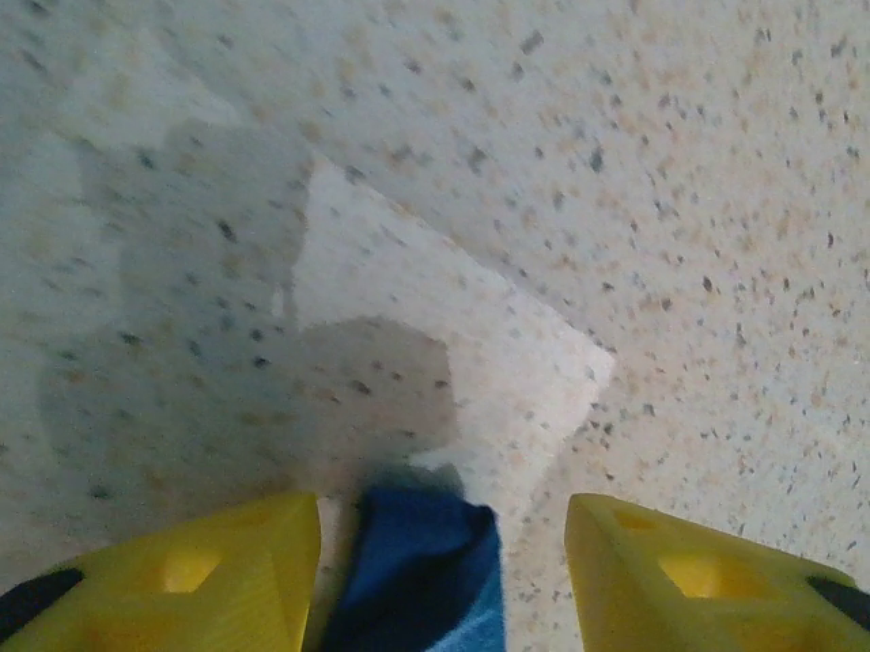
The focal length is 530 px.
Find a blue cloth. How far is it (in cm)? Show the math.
Position in the image: (424, 587)
Edges: (352, 570), (499, 570)
Size in pixels = 499 - 352 = 147 px
Physical size ≈ 2.9 cm
Distance from the camera = focal length · physical size / size in pixels = 530 · 2.9 / 147 = 10.5 cm
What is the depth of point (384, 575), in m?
0.102
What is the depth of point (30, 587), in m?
0.060
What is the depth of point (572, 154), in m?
0.106
